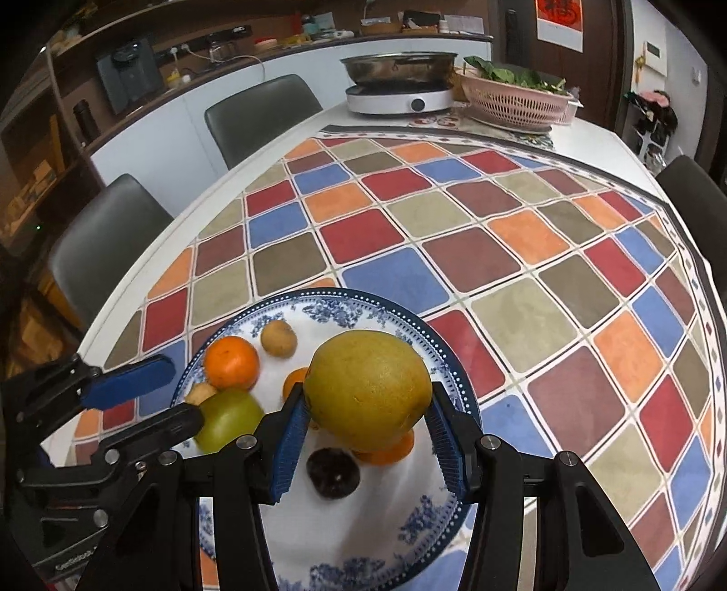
Operator: Check whether the camera can see a dark fruit. Answer in JSON.
Robot: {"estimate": true}
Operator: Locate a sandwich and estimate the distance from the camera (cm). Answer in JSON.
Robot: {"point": null, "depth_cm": null}
Operator: Does the spot at pixel (544,329) lie beyond 37cm of the camera? Answer in JSON.
Robot: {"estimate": false}
